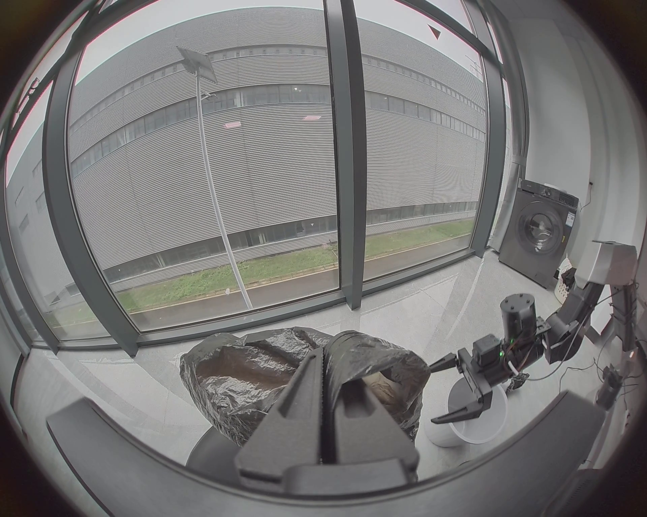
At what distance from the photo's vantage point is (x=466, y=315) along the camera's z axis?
0.829 metres

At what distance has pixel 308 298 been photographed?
100.0 cm

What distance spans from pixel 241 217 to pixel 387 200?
728 millimetres

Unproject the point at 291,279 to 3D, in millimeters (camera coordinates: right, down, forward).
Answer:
(-169, 109, 906)

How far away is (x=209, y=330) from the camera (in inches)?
31.31

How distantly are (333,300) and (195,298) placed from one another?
0.742 meters

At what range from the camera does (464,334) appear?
0.725 m

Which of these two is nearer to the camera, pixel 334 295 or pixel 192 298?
pixel 192 298

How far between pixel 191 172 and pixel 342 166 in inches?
23.82

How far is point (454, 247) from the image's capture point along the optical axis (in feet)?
4.250

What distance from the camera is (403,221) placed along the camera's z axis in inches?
38.67

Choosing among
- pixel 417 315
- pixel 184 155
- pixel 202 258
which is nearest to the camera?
pixel 184 155

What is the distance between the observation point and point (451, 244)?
1.255 m

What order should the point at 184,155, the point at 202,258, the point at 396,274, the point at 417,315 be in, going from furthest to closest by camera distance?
the point at 396,274, the point at 417,315, the point at 202,258, the point at 184,155

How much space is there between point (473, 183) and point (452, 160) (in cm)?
36.7

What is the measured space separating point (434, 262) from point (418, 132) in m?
0.922

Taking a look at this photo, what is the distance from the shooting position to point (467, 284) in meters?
1.050

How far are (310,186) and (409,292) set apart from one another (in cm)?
87.0

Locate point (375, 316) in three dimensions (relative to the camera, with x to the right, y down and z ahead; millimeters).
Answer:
(286, 318, 916)

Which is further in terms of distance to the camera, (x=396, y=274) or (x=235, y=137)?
(x=396, y=274)

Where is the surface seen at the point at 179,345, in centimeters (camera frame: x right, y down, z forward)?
(-80.2, 47.9, 74.0)

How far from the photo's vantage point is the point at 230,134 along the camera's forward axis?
1.716 ft
